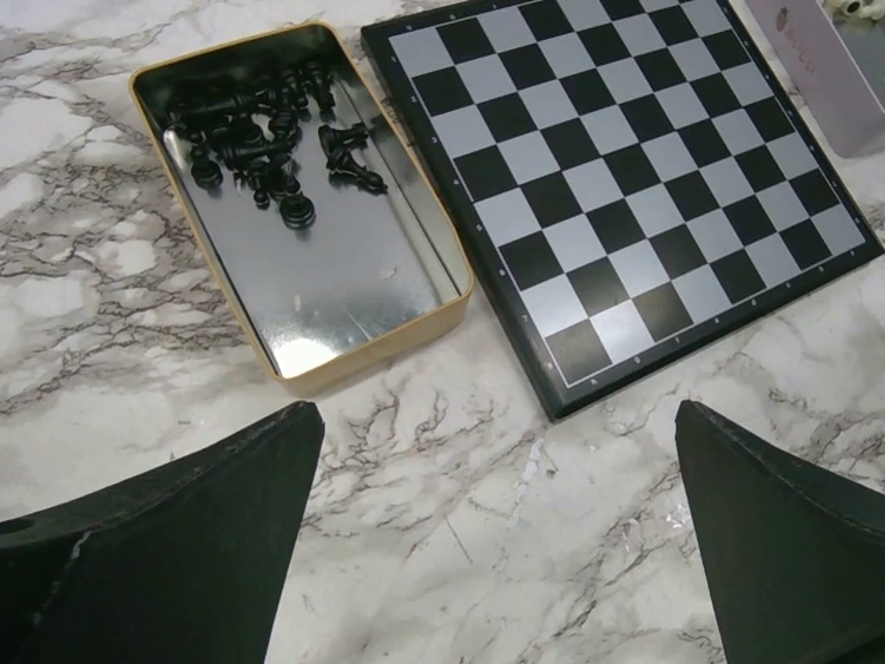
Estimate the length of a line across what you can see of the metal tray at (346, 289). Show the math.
True size: about 20.1 cm
Edges: (230, 44), (386, 355)
Apparent size = sqrt((386 - 230)^2 + (355 - 44)^2) = 348 px
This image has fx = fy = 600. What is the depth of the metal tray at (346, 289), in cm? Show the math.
Distance from the camera = focal length * true size / apparent size = 600 * 20.1 / 348 = 34.7 cm
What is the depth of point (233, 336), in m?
0.34
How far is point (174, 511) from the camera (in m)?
0.09
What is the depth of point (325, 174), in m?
0.37
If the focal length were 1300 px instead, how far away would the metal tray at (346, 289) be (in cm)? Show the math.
Distance from the camera = focal length * true size / apparent size = 1300 * 20.1 / 348 = 75.1 cm
